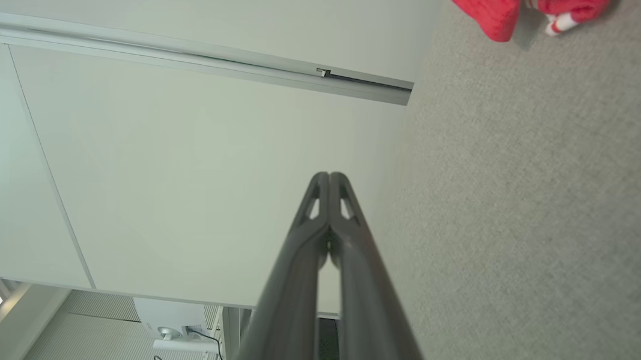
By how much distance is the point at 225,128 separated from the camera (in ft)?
2.662

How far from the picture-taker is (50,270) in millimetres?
1167

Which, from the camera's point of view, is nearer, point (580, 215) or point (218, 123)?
point (580, 215)

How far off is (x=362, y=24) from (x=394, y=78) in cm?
15.5

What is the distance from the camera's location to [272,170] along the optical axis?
887 mm

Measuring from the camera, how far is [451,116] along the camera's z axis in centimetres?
28.1

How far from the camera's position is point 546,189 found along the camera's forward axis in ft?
0.542

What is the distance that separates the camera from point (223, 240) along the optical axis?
3.499ft

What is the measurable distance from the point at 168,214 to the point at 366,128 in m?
0.706

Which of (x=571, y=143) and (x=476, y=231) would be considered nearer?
(x=571, y=143)

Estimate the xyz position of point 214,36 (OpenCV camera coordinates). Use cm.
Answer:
(-24.6, -33.4, 67.5)

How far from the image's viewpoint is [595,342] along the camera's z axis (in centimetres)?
13.5

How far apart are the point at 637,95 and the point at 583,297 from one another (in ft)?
0.336

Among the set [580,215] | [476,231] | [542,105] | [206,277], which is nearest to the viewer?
[580,215]

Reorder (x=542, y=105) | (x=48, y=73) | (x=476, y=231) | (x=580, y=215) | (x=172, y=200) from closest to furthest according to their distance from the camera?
(x=580, y=215) < (x=542, y=105) < (x=476, y=231) < (x=48, y=73) < (x=172, y=200)

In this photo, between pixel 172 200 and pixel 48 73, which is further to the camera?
pixel 172 200

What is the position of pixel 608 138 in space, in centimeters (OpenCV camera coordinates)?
(14.2, -2.0, 13.2)

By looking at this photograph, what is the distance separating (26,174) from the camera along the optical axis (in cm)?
90.6

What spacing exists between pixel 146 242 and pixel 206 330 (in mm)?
537

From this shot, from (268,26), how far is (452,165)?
56.6cm

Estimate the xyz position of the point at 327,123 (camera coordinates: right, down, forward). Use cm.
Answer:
(2.0, -15.4, 79.3)

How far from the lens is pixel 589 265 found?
14.0cm

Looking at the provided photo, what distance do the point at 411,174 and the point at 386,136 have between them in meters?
0.466
